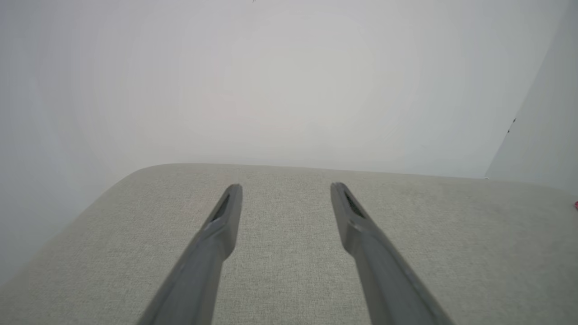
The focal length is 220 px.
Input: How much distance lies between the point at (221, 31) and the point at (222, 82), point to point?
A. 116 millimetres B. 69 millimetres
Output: A
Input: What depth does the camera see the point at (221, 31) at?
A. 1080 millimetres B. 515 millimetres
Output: B
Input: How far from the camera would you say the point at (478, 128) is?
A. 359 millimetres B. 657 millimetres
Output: B
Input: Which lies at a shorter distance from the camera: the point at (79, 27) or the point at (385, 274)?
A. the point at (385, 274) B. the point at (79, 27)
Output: A
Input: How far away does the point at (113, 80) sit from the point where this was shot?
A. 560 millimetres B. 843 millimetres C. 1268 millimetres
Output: A
